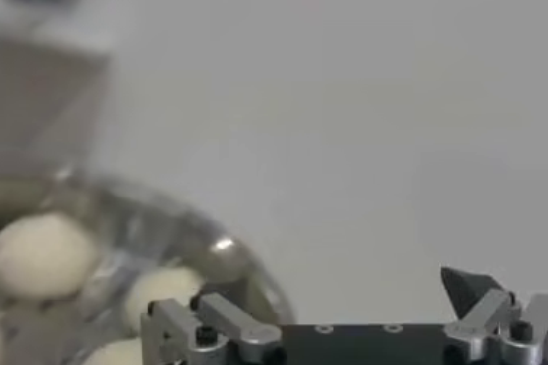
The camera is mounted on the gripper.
Operator: Depth-wise, which is further back, the steamer or the baozi?
Robot: steamer
Operator: Measured side to side, is the baozi larger than 15 cm? Answer yes or no.
Robot: no
Operator: From the steamer located at (194, 236), how far is the baozi located at (39, 255) (cm)? Just the number.
Robot: 12.6
